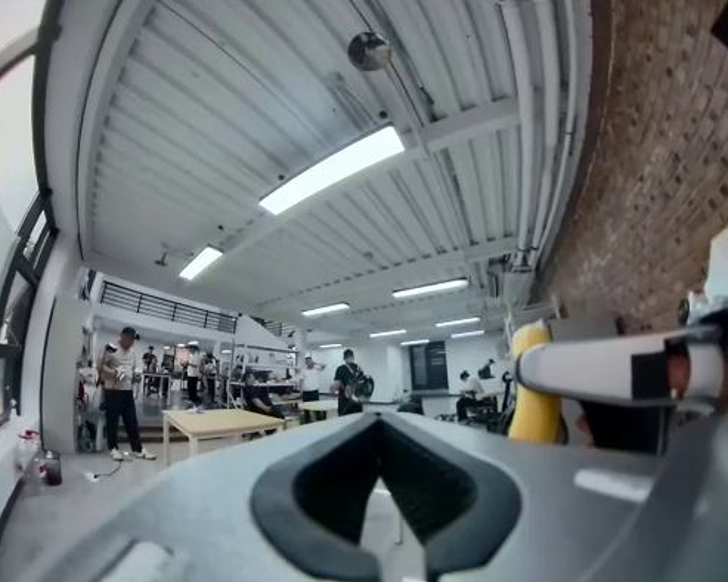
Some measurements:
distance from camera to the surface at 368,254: 9.5 feet.
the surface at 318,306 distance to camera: 13.4 feet.
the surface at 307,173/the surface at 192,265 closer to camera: The surface at 307,173.
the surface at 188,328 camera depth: 15.9 feet.
